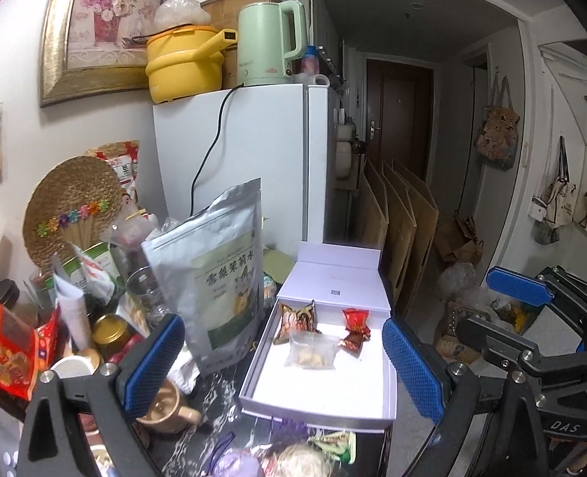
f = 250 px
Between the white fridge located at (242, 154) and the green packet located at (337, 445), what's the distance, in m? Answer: Roughly 0.626 meters.
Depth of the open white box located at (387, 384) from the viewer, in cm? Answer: Roughly 32.5 centimeters.
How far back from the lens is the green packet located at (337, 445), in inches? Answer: Roughly 9.6 inches.
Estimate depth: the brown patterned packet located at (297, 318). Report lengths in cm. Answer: Roughly 42.1 centimeters.
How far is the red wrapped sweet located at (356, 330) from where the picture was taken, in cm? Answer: Roughly 42.4 centimeters.
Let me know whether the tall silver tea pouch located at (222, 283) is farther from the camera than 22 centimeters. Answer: Yes.
